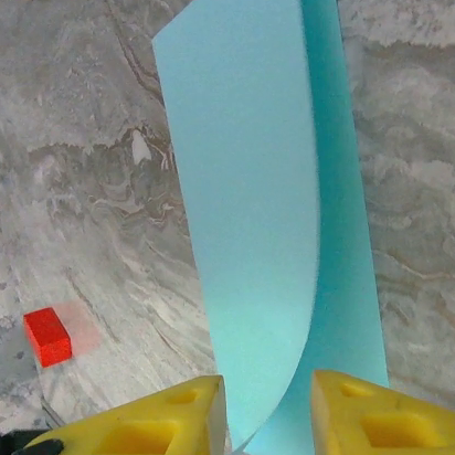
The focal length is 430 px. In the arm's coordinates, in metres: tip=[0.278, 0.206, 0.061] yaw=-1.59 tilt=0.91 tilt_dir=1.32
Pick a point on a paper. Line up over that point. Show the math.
Paper: at (252, 67)
Where the gripper would land: (403, 324)
Gap right in the image ≈ -0.061 m
Gap up in the image ≈ 0.075 m
Image right, in the arm's axes = (cos(yaw), sin(yaw)) = (cos(-1.59), sin(-1.59)) = (-0.019, -1.000)
Image up, in the arm's axes = (-sin(yaw), cos(yaw)) = (1.000, -0.019)
Move = gap right × image right + gap up × image up = -0.061 × (-0.019, -1.000) + 0.075 × (1.000, -0.019) = (0.076, 0.060) m
Target = tip + move = (0.278, 0.206) + (0.076, 0.060) = (0.354, 0.266) m
Length of the move = √(0.076² + 0.060²) = 0.097 m
Already lined up (within 0.02 m)? 0.097 ≥ 0.02, so no
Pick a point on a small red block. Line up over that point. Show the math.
Small red block: at (48, 336)
Where the gripper would land: (403, 324)
Gap right in the image ≈ -0.390 m
Gap up in the image ≈ -0.156 m
Image right, in the arm's axes = (cos(yaw), sin(yaw)) = (cos(-1.59), sin(-1.59)) = (-0.019, -1.000)
Image up, in the arm's axes = (-sin(yaw), cos(yaw)) = (1.000, -0.019)
Move = gap right × image right + gap up × image up = -0.390 × (-0.019, -1.000) + (-0.156) × (1.000, -0.019) = (-0.149, 0.393) m
Target = tip + move = (0.278, 0.206) + (-0.149, 0.393) = (0.129, 0.599) m
Length of the move = √((-0.149)² + 0.393²) = 0.420 m
Already lined up (within 0.02 m)? 0.420 ≥ 0.02, so no
